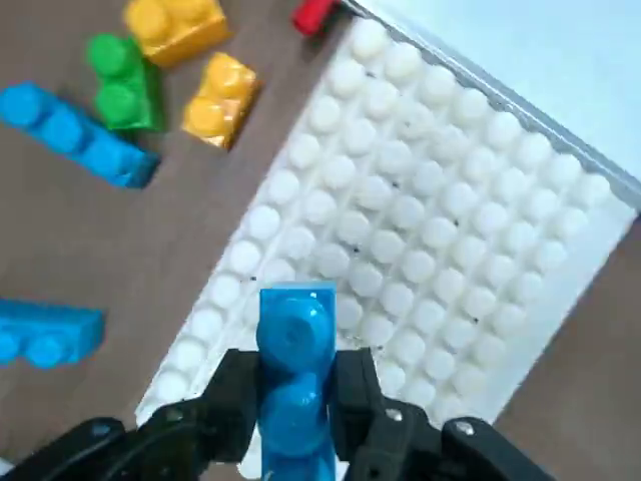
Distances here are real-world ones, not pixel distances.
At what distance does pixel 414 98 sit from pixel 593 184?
16.6 centimetres

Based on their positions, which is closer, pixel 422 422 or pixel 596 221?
pixel 422 422

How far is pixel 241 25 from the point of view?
1.021ft

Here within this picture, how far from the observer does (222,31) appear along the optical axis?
295mm

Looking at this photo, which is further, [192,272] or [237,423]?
[192,272]

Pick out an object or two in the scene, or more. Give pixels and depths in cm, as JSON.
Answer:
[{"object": "blue block", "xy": [295, 341], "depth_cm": 12.9}]

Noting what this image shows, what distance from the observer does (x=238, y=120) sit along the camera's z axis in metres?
0.312

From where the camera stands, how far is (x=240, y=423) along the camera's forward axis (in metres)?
0.105

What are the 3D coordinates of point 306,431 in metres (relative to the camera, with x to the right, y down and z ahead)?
(-0.005, 0.061, 0.125)

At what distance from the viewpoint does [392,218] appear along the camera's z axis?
0.310 metres

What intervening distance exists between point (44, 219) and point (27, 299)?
0.073m

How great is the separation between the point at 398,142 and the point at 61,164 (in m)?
0.276

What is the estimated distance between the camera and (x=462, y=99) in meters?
0.297

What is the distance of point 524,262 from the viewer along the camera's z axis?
325mm

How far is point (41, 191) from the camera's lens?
322mm

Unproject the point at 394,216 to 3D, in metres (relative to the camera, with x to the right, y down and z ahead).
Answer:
(0.056, -0.022, 0.308)

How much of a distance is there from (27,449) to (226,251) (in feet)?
0.907
